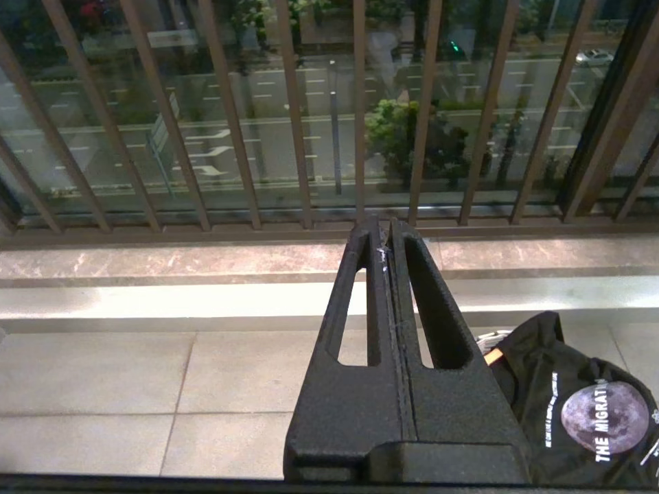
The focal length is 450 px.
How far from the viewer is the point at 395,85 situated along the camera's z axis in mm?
861

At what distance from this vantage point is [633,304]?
1190 millimetres

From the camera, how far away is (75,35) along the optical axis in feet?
2.621

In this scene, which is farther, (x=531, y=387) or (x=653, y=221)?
(x=653, y=221)

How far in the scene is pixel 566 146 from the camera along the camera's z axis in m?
0.972

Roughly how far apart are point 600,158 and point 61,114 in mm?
1125

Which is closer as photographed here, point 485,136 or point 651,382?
point 485,136

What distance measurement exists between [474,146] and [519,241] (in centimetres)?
30.4

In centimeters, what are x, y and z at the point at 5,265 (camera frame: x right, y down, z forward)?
(-81.5, 4.6, 115.5)

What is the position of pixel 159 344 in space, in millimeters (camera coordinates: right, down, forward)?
(-479, 275, 1288)

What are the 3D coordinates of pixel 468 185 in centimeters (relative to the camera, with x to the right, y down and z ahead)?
(31.5, -14.0, 101.3)

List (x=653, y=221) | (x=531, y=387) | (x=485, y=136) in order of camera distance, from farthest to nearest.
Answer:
(x=653, y=221), (x=485, y=136), (x=531, y=387)

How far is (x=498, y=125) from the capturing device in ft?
3.024

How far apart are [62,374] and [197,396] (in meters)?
0.393

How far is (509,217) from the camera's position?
1091 millimetres

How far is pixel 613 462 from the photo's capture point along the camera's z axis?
0.684 m

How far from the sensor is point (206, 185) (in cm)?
106.0

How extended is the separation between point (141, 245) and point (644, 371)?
1.340 metres

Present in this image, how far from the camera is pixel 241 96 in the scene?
0.880 m

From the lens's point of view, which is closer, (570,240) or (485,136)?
(485,136)

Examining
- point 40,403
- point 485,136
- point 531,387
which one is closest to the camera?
point 531,387

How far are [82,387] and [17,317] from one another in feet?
0.957

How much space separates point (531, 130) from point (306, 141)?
1.552ft
